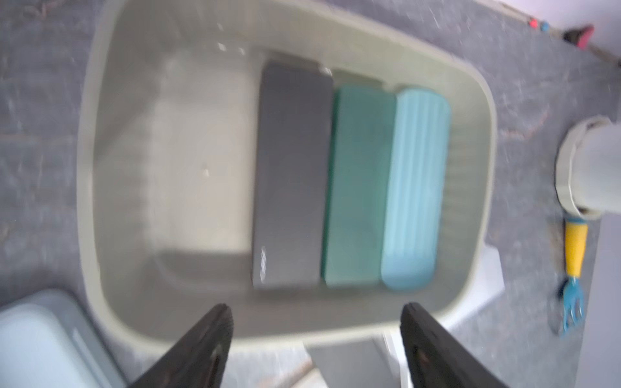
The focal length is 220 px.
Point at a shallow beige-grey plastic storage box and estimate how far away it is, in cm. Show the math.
Location: (167, 146)
Endpoints: (77, 176), (491, 176)
Size in the image = 491 - 77 = 414 px
Actual size ≈ 35.3 cm
Distance = focal length * actual size / size in the image = 220 * 35.3 / 414 = 18.8 cm
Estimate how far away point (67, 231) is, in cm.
18.7
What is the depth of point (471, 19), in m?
0.303
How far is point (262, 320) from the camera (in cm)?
19.8
